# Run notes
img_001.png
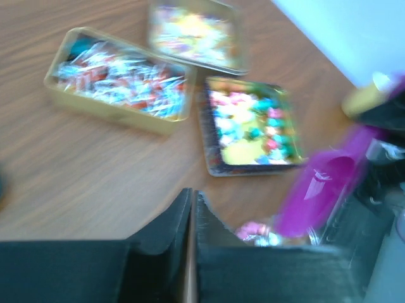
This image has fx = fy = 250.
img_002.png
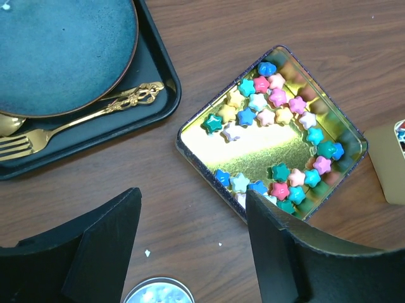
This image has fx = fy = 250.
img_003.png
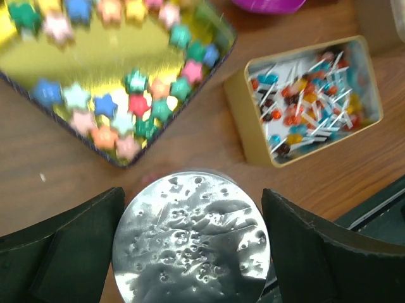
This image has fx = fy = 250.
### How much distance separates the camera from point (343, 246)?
Roughly 6.7 cm

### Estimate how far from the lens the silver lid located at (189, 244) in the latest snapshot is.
Roughly 13.7 cm

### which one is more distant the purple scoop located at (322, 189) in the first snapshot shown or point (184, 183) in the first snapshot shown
Point (184, 183) in the first snapshot shown

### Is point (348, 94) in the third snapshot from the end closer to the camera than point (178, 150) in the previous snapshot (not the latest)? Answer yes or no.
No

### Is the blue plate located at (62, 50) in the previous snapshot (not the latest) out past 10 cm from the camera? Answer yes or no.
Yes

